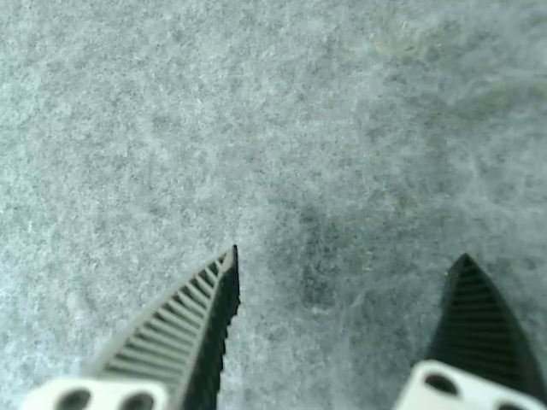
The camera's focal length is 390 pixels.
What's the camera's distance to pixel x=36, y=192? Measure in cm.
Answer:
About 18.3cm from the camera.
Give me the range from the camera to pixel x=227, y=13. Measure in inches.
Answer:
Maybe 7.1in.
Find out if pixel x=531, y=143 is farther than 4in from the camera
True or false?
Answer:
true
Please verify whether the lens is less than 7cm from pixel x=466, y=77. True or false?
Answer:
false
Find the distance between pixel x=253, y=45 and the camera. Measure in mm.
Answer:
It's 175mm away.
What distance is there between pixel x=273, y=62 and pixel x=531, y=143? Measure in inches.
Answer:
Somewhere around 4.3in.
